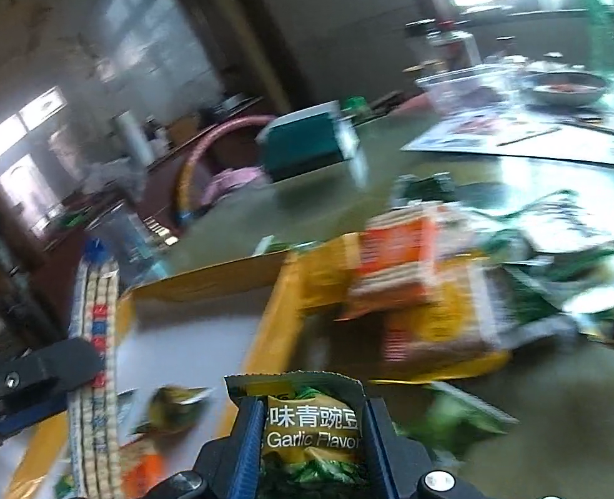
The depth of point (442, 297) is 23.6 cm.
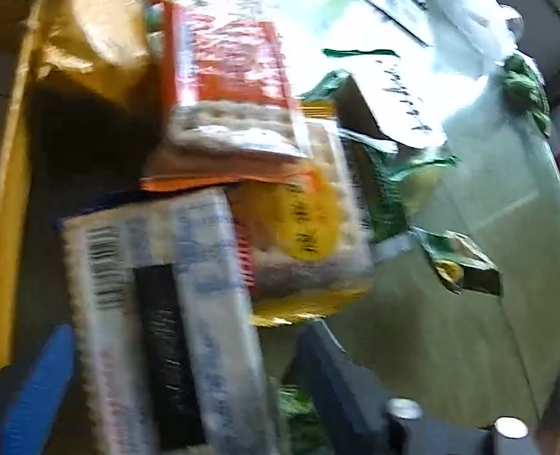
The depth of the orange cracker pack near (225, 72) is 15.3 cm.
